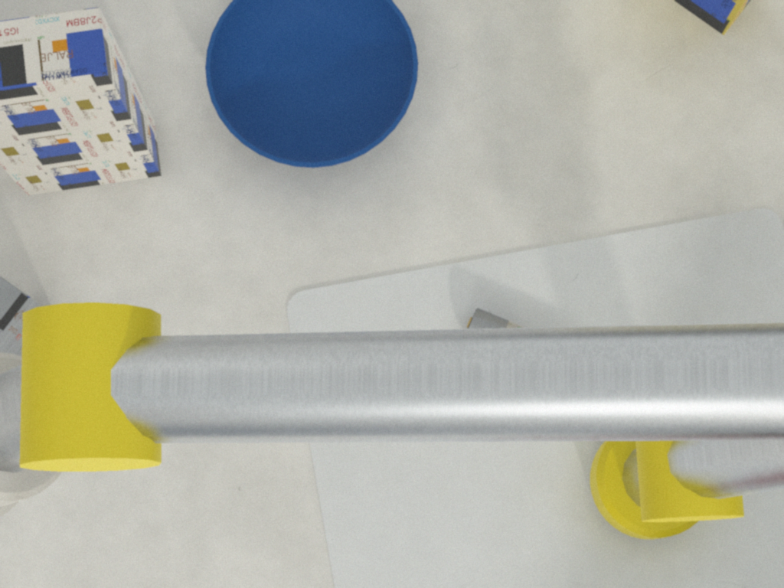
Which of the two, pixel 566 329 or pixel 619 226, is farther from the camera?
pixel 619 226

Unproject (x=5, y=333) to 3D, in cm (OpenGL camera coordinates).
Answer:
(-22.7, -2.3, -81.2)

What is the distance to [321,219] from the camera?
89.8 centimetres

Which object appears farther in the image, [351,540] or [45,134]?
[351,540]

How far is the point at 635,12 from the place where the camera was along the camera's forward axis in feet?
3.051

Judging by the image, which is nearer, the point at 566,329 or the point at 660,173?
the point at 566,329

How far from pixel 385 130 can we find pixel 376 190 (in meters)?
0.043

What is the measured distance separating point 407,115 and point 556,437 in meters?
0.452

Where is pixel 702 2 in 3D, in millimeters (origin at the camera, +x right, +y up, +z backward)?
(204, 192, -908)

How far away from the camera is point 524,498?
0.858 m

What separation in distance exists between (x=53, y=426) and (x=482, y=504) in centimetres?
39.7

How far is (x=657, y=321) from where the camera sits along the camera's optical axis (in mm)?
883

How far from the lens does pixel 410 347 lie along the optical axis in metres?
0.501

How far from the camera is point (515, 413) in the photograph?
489 millimetres

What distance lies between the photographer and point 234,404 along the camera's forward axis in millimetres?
510

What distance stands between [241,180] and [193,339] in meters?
0.389

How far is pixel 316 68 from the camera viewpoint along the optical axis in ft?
3.004
